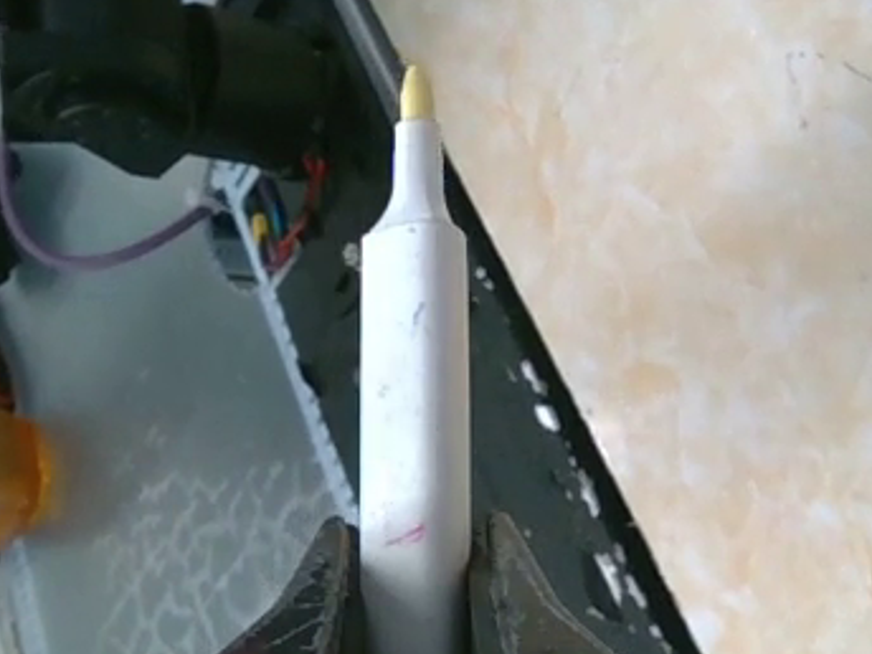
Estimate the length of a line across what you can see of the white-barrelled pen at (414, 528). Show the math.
True size ≈ 1.2 cm
Edge pixels: (361, 528), (470, 528)
Size in pixels = 470 − 361 = 109 px
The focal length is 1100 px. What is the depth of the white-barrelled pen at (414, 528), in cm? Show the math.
Depth = focal length × true size ÷ size in pixels = 1100 × 1.2 ÷ 109 = 12.1 cm
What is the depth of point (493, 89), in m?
0.41
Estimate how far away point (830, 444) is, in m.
0.31
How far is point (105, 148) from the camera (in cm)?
40.5
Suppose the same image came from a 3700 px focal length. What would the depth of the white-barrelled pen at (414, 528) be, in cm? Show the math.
Depth = focal length × true size ÷ size in pixels = 3700 × 1.2 ÷ 109 = 40.7 cm
